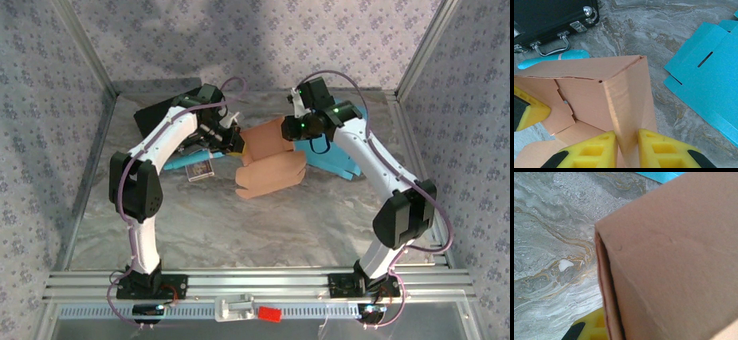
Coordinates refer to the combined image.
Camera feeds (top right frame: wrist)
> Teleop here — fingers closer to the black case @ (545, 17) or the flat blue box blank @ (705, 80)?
the flat blue box blank
